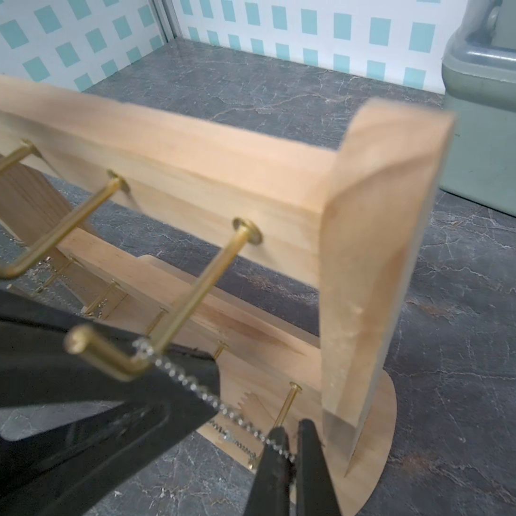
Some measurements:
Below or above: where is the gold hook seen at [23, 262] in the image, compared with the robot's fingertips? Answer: above
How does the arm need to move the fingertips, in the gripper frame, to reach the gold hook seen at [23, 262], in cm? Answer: left: 5.5 cm, up: 6.1 cm, back: 0.4 cm
